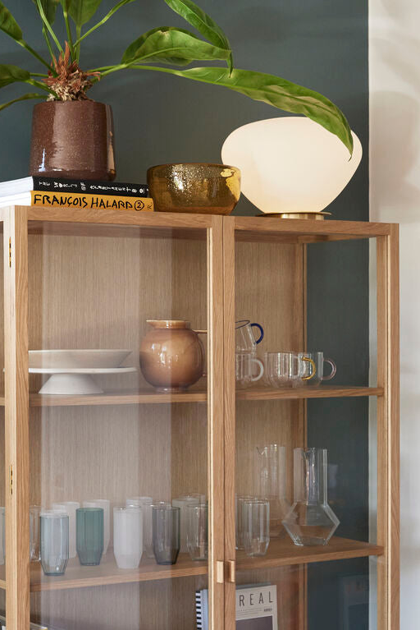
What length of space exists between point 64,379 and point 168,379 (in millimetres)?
238

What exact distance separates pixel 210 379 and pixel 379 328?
48 cm

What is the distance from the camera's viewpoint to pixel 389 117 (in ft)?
9.11

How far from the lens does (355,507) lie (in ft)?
7.71

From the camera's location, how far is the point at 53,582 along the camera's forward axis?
1952 mm

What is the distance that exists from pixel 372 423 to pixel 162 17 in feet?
3.67

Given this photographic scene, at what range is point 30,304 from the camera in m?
1.92

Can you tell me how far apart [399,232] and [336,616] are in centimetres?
103

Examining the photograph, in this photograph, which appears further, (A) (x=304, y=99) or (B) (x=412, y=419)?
(B) (x=412, y=419)

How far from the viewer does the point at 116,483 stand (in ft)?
6.74

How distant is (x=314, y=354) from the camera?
2327 millimetres

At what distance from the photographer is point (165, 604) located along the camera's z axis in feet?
6.88

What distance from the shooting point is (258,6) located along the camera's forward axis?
2672mm

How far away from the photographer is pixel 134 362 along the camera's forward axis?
2076mm

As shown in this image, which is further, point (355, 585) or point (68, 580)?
point (355, 585)

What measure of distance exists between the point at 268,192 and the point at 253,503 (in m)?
0.71

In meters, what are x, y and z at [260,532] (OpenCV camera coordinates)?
(0.11, 0.48, 2.20)

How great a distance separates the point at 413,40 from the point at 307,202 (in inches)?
25.2

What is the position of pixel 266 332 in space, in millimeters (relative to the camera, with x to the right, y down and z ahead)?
(124, 38, 2229)

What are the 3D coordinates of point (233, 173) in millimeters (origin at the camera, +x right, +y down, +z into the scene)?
(50, -304, 2197)
